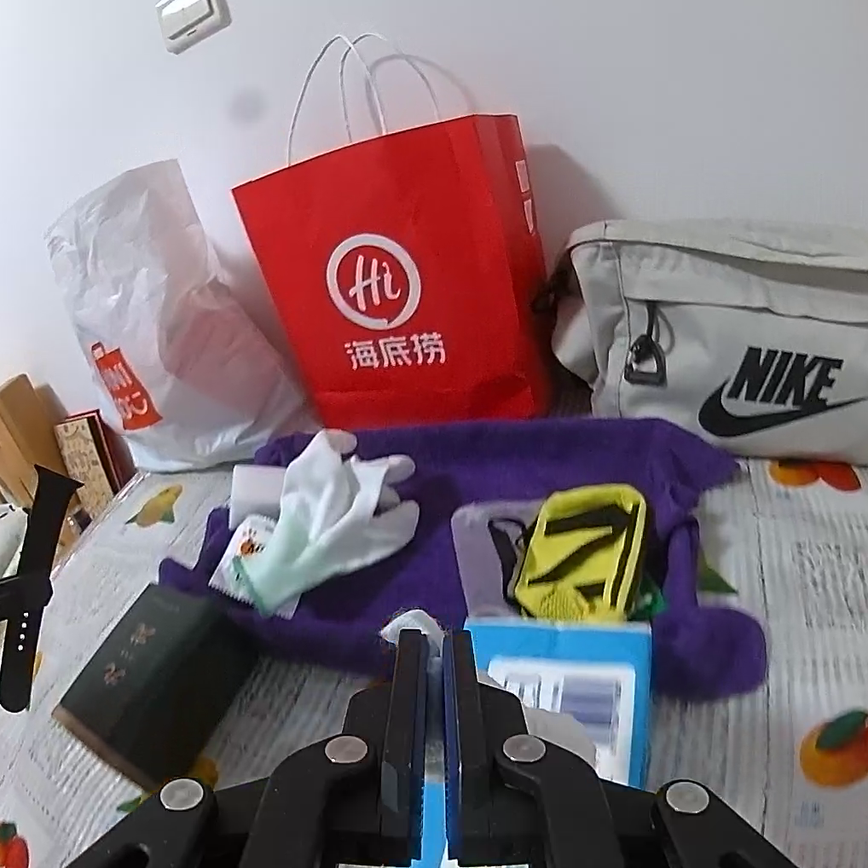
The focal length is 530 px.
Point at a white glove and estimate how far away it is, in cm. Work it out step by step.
Pixel: (339, 521)
Edges: (295, 458), (351, 571)
Span in pixels = √((351 − 295)² + (571 − 458)²) = 126 px
Physical span ≈ 8.8 cm
Depth = focal length × physical span / span in pixels = 530 × 8.8 / 126 = 37.0 cm
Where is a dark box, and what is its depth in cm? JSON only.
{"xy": [164, 675], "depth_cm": 25.8}
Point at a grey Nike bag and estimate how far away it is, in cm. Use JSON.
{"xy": [775, 340], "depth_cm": 30.2}
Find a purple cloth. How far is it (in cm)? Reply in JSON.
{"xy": [709, 652], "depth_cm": 22.9}
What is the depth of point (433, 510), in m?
0.399
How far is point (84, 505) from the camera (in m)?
0.905
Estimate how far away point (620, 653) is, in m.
0.210
